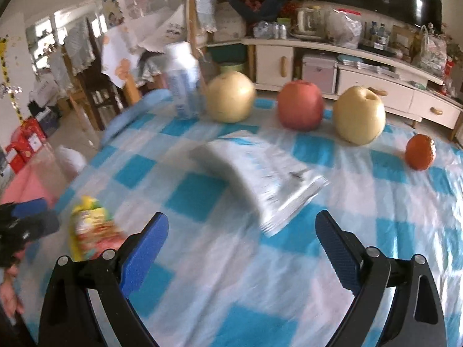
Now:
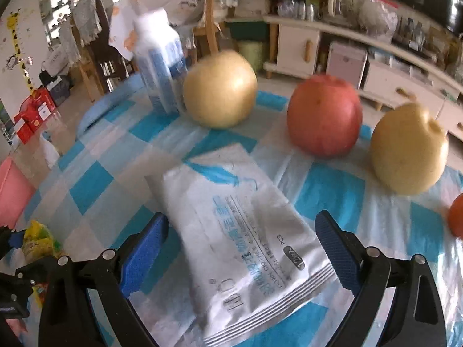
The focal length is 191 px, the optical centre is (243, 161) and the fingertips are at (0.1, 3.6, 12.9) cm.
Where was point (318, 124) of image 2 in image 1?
[298, 111]
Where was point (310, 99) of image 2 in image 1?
[291, 95]
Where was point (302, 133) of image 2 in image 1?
[288, 117]
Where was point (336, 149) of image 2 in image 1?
[311, 125]
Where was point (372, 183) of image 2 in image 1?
[339, 141]
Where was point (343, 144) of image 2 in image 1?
[315, 121]
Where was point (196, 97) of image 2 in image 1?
[218, 101]
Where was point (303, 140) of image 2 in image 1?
[289, 122]
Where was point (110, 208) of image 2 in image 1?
[160, 179]
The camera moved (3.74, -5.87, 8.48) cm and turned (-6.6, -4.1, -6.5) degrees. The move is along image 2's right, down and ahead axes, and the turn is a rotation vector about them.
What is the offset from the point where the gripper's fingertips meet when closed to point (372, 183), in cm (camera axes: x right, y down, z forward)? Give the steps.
In image 1: (339, 141)
Lens distortion: too large to triangulate
Depth by eye ≈ 14.3 cm
Right of the camera ≈ 11.7 cm
Down from the camera ≈ 1.9 cm
Offset = (right, down, depth) − fingertips = (11.7, 1.9, 14.3) − (0.1, 3.6, 12.9) = (11.6, -1.7, 1.4) cm
Between the fingers? no
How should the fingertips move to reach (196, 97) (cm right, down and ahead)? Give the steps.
In image 1: (218, 101)
Lens distortion: small
Corrected for the turn = (218, 101) rotated by (6.6, 4.1, 6.5) degrees = (239, 74)
Disparity in x = 239 − 196 = 43 px
Pixels from centre = 239 − 243 = -4 px
Depth = (focal length × move right − pixels from centre × move ahead) / disparity = (191 × 3.74 − (-4) × 8.48) / 43 = (714.34 − (-33.92)) / 43 = 748.26 / 43 = 17.4 cm
Right of the camera ≈ -4.5 cm
Down from the camera ≈ -6.3 cm
Offset = (right, down, depth) − fingertips = (-4.5, -6.3, 17.4) − (0.1, 3.6, 12.9) = (-4.6, -9.9, 4.5) cm
Between the fingers? no
